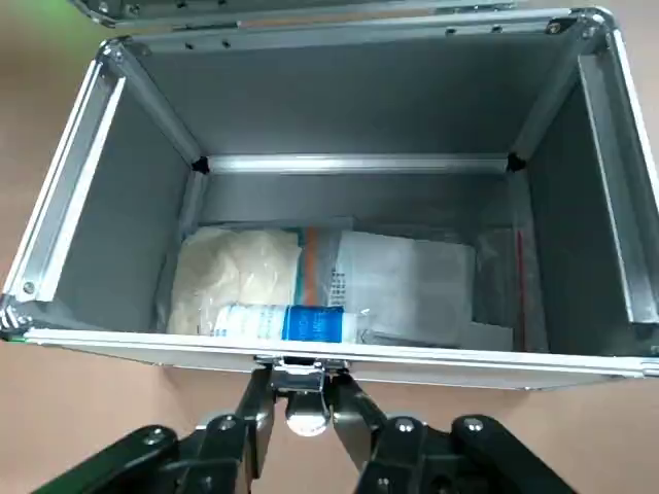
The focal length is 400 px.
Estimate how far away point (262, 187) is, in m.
0.297
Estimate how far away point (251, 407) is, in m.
0.122
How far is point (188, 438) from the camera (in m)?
0.109
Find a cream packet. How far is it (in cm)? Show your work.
Location: (232, 283)
Opposite edges: (174, 280), (295, 284)
Span in pixels = sqrt((295 - 174)^2 + (284 - 280)^2) = 121 px
Real span: about 8.0 cm
Distance from the camera = focal length * real span / span in pixels = 400 * 8.0 / 121 = 26.4 cm
